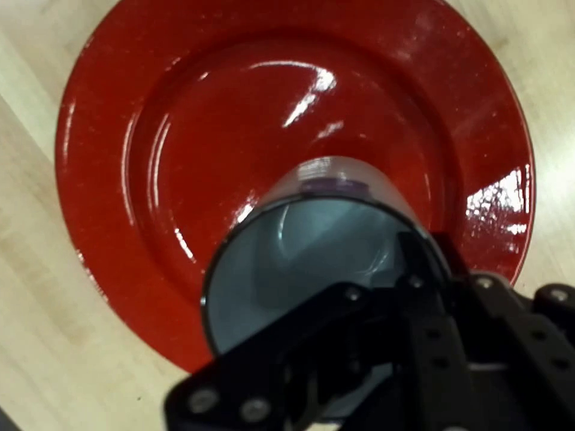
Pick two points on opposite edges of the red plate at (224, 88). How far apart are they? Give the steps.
Actual span ≈ 25.0 cm
Opposite edges: (63, 212), (509, 84)
Span in the image = √((509 - 63)² + (212 - 84)²) = 464 px
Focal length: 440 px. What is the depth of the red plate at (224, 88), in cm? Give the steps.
Depth = focal length · actual span / span in the image = 440 · 25.0 / 464 = 23.7 cm
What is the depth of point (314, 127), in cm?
24.1
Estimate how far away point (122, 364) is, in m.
0.319
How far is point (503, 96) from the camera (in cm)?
20.9
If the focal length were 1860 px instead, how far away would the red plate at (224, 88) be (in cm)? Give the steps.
Depth = focal length · actual span / span in the image = 1860 · 25.0 / 464 = 100.2 cm
